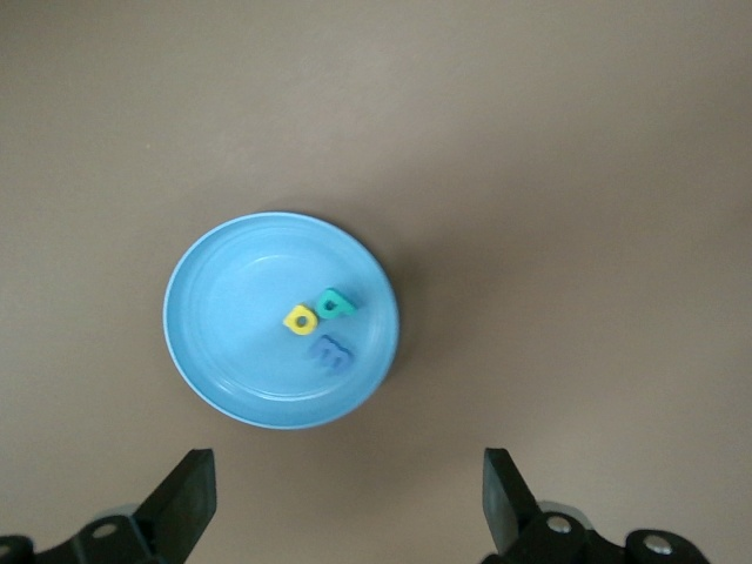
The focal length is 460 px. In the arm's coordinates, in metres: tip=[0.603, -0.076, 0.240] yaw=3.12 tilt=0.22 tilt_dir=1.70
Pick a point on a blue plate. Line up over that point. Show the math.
Blue plate: at (260, 264)
Spot straight below the gripper: (357, 275)
Error right in the picture ≈ -0.083 m
Error up in the picture ≈ 0.011 m
Picture right, in the arm's axes = (cos(yaw), sin(yaw)) = (cos(3.12), sin(3.12)) = (-1.000, 0.022)
Picture up, in the arm's axes = (-sin(yaw), cos(yaw)) = (-0.022, -1.000)
Move = error right × picture right + error up × picture up = -0.083 × (-1.000, 0.022) + 0.011 × (-0.022, -1.000) = (0.083, -0.013) m
Target = tip + move = (0.603, -0.076) + (0.083, -0.013) = (0.686, -0.089) m
Length of the move = √(0.083² + (-0.013)²) = 0.084 m
Lined up before moving (within 0.02 m)? 0.084 ≥ 0.02, so no
